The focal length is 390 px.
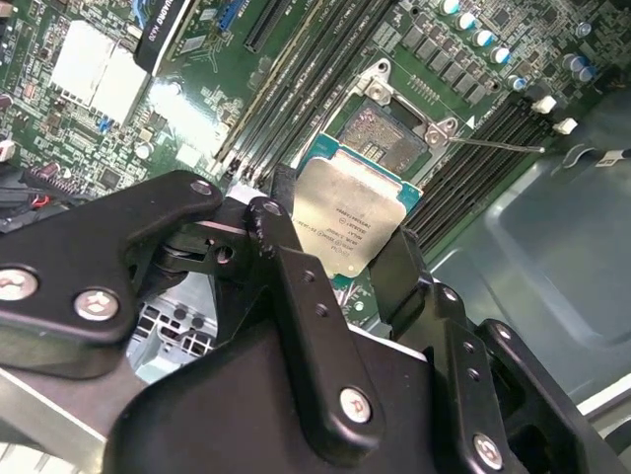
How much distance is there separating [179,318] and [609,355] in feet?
0.969

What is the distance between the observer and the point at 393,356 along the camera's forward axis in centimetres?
8.8

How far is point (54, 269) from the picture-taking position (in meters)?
0.062

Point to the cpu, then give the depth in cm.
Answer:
(347, 222), 14.5 cm

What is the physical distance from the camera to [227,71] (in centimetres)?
22.9

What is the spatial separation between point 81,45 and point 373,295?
254mm

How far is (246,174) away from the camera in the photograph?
0.258 m

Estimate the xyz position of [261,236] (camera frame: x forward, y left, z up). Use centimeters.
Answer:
(9.6, 1.3, 0.0)

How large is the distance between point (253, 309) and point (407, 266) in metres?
0.063

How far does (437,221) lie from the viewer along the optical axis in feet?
0.906

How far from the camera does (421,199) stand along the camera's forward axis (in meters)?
0.267

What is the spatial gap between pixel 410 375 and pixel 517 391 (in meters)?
0.036

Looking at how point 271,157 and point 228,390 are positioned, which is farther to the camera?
point 271,157

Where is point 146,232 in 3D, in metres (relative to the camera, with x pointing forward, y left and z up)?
(0.081, 0.035, 0.001)

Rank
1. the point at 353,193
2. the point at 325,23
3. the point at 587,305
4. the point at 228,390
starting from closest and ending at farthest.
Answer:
1. the point at 228,390
2. the point at 353,193
3. the point at 587,305
4. the point at 325,23

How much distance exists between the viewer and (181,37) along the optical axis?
0.158m

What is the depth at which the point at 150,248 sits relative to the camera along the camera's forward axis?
88 mm

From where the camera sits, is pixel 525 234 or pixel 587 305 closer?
pixel 587 305
